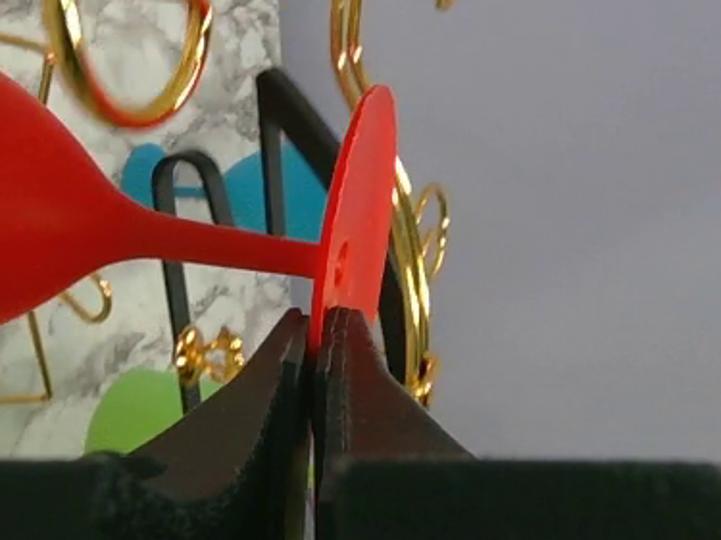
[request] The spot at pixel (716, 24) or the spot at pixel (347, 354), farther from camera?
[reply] spot at pixel (716, 24)
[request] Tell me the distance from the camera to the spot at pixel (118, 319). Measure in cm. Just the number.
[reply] 56.9
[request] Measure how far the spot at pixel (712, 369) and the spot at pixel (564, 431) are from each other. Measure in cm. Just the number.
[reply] 17.4
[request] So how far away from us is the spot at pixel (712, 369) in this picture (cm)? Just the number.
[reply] 79.2
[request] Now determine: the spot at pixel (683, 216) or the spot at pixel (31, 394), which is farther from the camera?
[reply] spot at pixel (683, 216)
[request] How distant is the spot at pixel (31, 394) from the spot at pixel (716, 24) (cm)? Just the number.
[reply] 67.5
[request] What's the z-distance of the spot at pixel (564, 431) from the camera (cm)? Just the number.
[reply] 86.5
